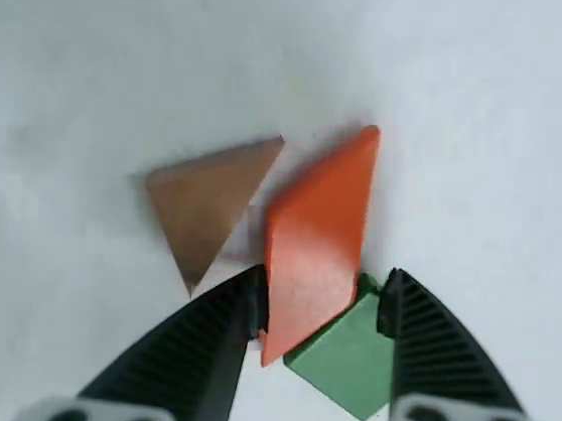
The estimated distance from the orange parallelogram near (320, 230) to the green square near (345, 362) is 4.3 cm.
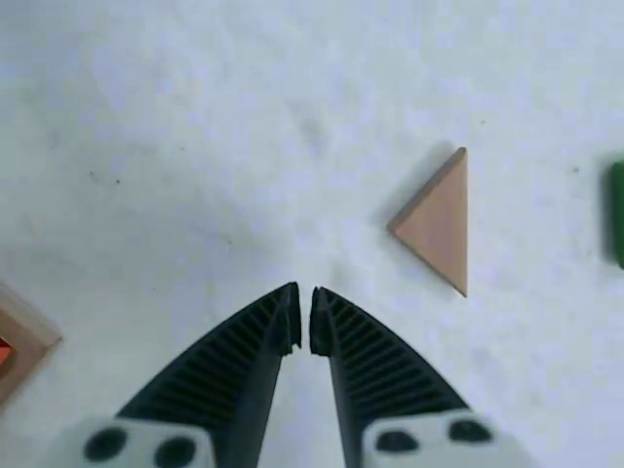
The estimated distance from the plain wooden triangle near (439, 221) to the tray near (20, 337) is 15.1 cm.
